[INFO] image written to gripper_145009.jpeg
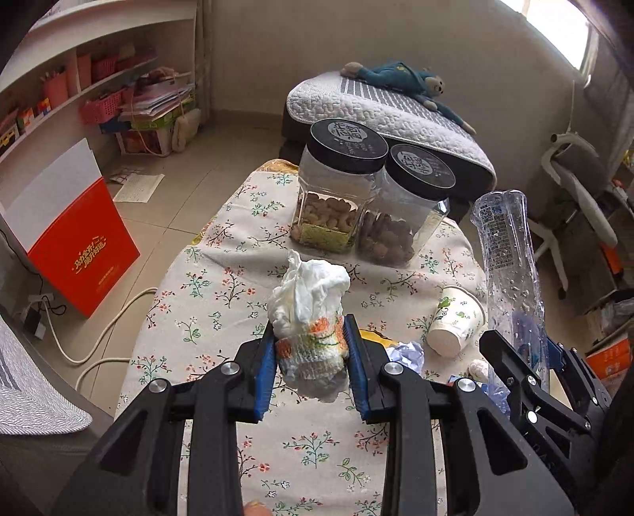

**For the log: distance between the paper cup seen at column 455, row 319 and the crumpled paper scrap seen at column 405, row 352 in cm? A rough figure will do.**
9

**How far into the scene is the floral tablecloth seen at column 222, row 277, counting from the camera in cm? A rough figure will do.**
30

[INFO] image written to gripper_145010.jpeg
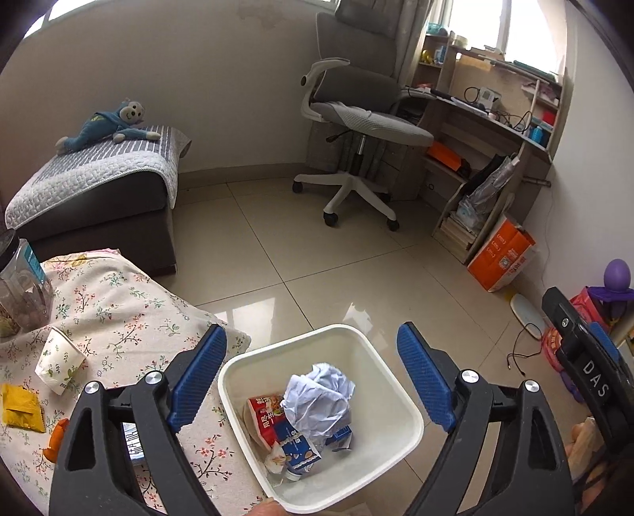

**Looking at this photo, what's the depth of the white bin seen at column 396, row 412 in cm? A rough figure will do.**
29

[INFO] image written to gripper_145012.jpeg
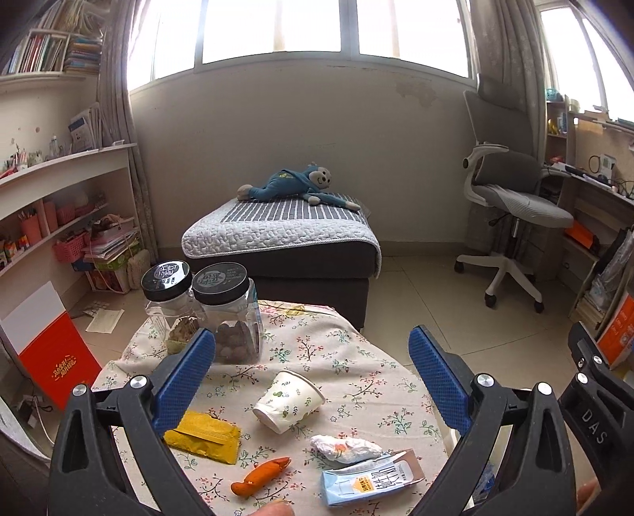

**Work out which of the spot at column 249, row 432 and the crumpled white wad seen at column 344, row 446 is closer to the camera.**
crumpled white wad seen at column 344, row 446

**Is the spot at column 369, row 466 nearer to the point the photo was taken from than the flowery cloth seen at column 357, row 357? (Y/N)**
Y

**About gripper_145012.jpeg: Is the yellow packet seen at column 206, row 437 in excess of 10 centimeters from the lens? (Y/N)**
Y

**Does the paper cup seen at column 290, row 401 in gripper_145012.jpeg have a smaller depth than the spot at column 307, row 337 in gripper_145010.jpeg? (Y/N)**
Y

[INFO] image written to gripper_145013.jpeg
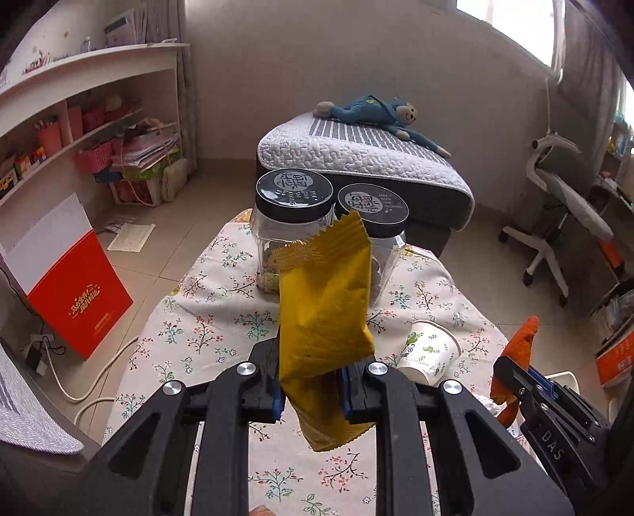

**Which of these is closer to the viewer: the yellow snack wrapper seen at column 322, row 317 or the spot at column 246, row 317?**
yellow snack wrapper seen at column 322, row 317

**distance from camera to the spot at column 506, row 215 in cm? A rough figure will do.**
113

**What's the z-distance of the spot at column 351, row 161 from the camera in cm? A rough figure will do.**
52

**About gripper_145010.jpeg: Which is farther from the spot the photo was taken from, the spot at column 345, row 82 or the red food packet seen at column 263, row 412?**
spot at column 345, row 82

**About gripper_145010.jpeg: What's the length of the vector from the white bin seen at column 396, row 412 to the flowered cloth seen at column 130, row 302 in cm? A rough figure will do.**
45

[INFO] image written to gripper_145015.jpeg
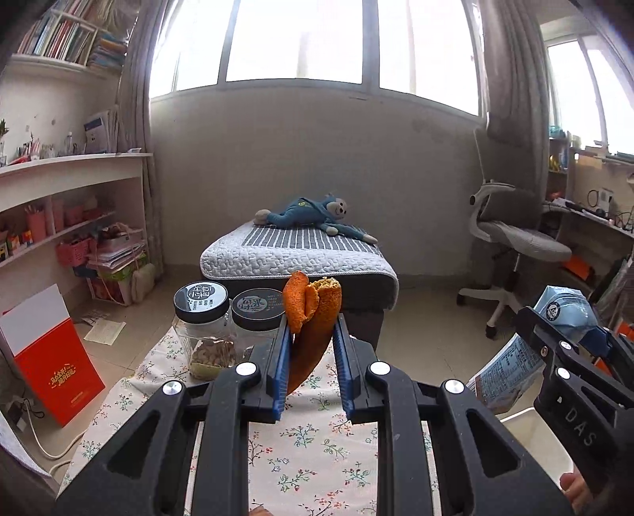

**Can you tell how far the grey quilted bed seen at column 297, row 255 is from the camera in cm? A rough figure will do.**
67

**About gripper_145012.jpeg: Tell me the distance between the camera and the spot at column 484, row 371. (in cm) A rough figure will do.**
59

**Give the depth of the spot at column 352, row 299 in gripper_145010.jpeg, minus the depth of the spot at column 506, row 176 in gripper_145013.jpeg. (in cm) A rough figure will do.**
-22

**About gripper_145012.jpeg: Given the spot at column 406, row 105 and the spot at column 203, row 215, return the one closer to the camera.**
spot at column 406, row 105

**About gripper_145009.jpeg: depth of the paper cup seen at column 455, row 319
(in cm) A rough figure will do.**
26

